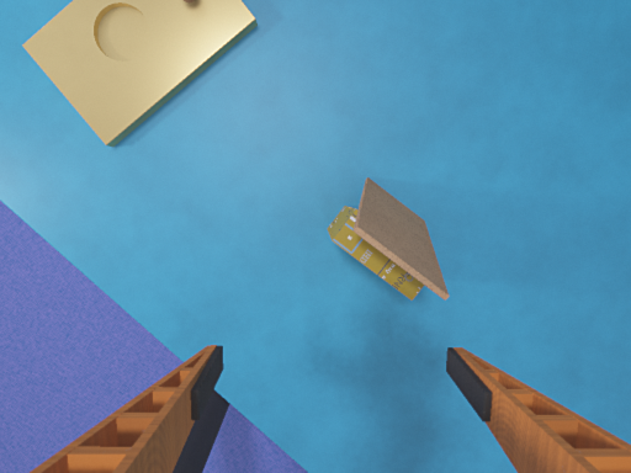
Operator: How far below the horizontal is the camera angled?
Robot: Roughly 84 degrees.
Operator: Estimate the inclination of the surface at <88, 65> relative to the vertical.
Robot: Roughly 90 degrees.
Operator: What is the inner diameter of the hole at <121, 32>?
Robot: Roughly 54 mm.
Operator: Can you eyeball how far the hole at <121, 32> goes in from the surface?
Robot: Roughly 7 mm.
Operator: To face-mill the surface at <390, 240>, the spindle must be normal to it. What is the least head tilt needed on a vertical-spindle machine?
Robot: Roughly 73 degrees.
